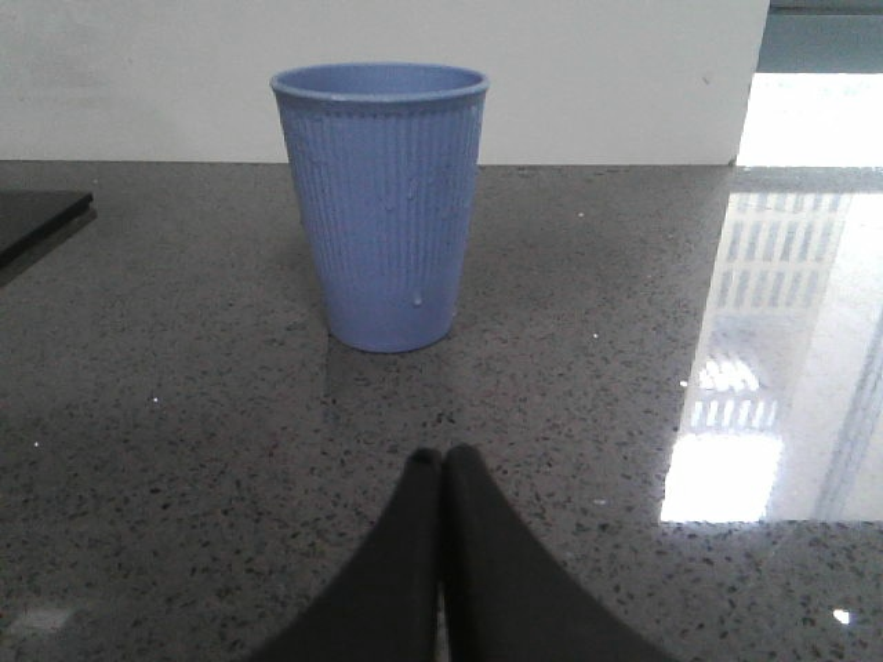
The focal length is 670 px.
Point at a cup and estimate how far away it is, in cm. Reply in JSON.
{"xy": [380, 207], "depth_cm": 23.1}
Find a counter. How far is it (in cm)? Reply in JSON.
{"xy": [167, 415], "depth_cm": 24.6}
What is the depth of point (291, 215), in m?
0.43
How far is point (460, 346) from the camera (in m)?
0.29
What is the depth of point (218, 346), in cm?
29.0
